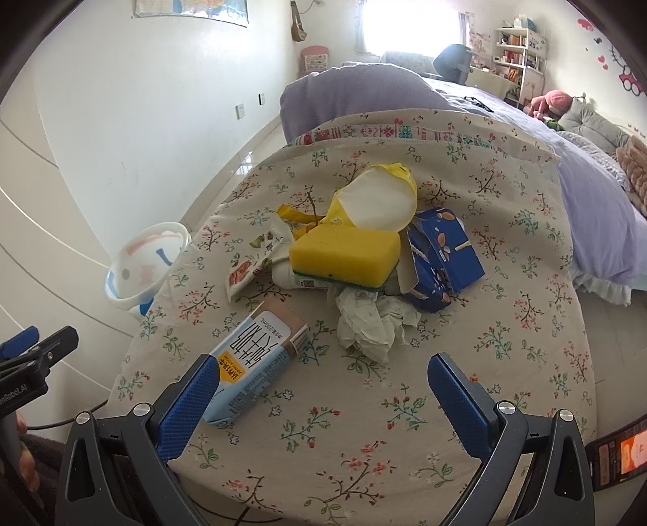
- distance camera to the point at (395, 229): 248 millimeters
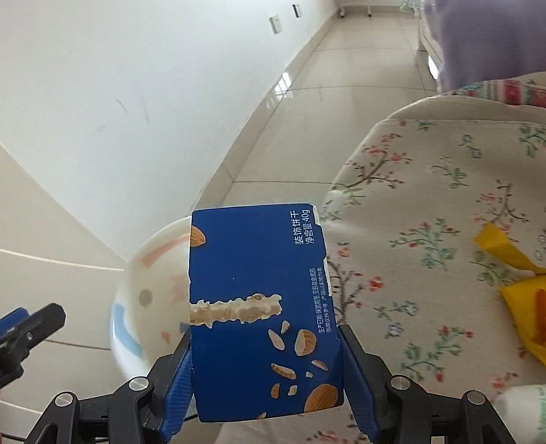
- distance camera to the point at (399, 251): 179 millimeters
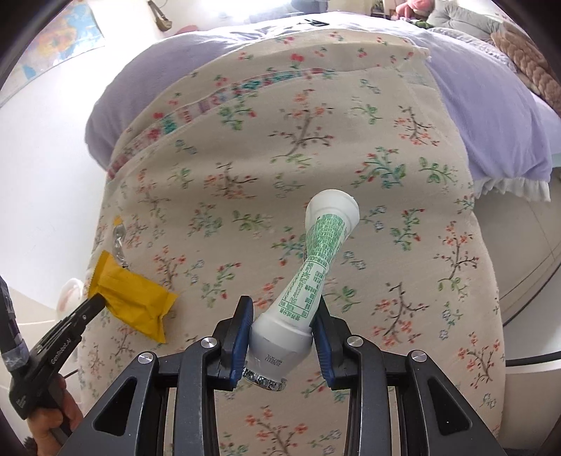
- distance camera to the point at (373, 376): 56 millimeters
